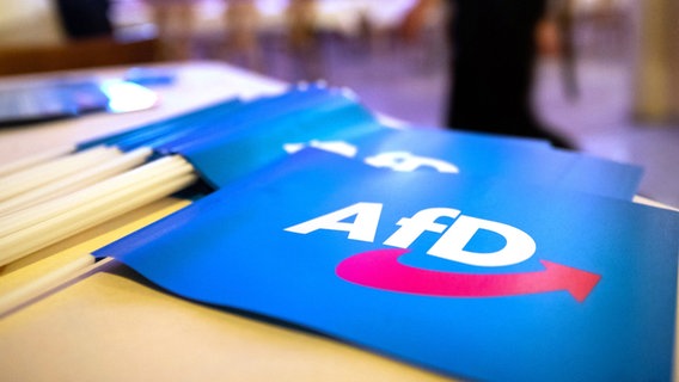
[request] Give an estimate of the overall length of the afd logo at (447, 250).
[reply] 11.4 centimeters
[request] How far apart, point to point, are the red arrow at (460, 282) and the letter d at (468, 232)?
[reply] 3.5 centimeters
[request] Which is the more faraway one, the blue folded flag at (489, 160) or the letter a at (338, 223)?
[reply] the blue folded flag
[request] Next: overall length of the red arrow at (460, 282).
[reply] 9.1 centimeters
